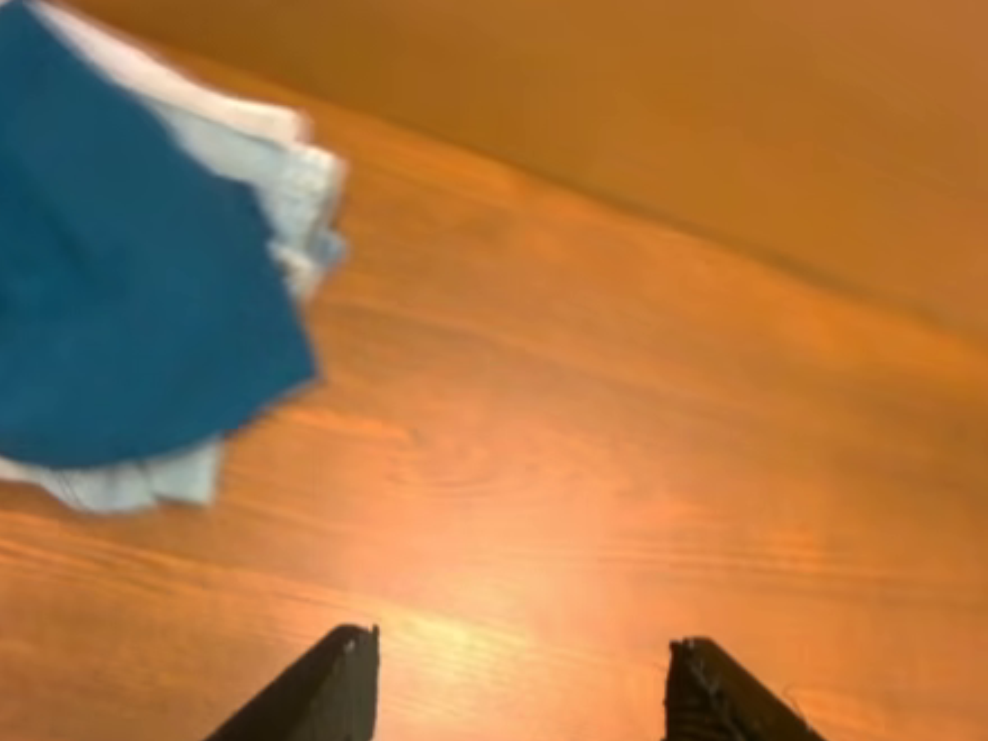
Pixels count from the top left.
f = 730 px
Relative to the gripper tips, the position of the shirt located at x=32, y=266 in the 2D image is higher.
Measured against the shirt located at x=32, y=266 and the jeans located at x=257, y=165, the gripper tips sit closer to the shirt.
